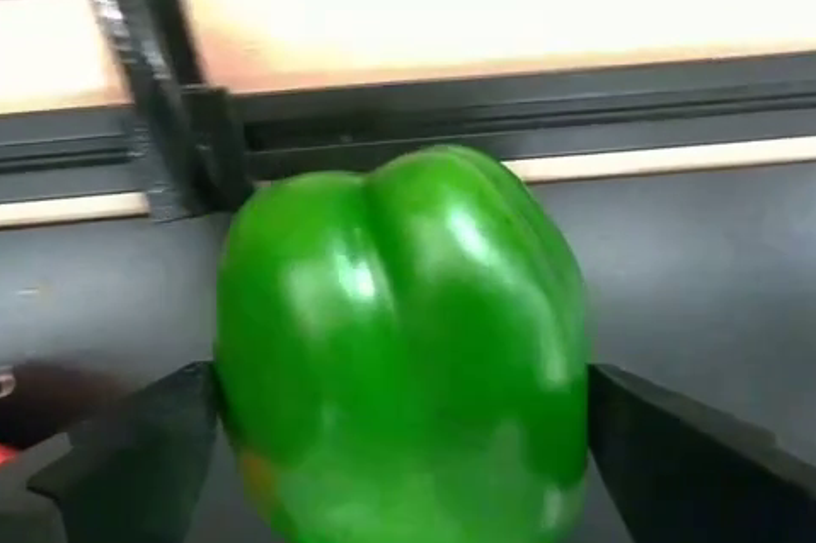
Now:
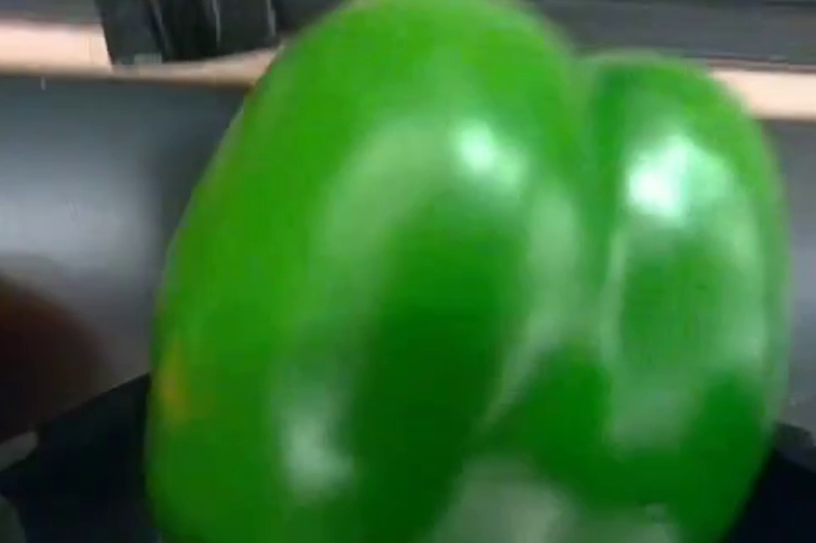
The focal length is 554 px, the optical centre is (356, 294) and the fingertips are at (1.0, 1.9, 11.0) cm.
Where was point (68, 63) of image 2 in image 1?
[117, 216]
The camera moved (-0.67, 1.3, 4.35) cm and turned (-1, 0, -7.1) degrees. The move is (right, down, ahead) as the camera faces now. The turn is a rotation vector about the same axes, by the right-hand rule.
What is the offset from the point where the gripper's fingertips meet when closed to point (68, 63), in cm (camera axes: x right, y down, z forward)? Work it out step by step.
Same point in image 1: (117, 216)
Lens distortion: small
Without the rotation = (117, 216) rotated by (1, 0, 7.1) degrees = (128, 177)
Parallax in y = 177 - 63 = 114 px
Pixels from centre = 177 - 294 = -117 px
Depth = (focal length · move down - pixels from centre · move ahead) / parallax = (554 · 1.3 - (-117) · 4.35) / 114 = (720.2 - (-508.95)) / 114 = 1229.15 / 114 = 10.8 cm
Right of the camera = (x - centre x) · depth / focal length = (68 - 356) · 10.8 / 554 = -5.6 cm
Down from the camera = (y - centre y) · depth / focal length = (63 - 294) · 10.8 / 554 = -4.5 cm
From the fingertips = (right, down, depth) - fingertips = (-5.6, -4.5, 10.8) - (1.0, 1.9, 11.0) = (-6.6, -6.4, -0.2) cm
Between the fingers? no
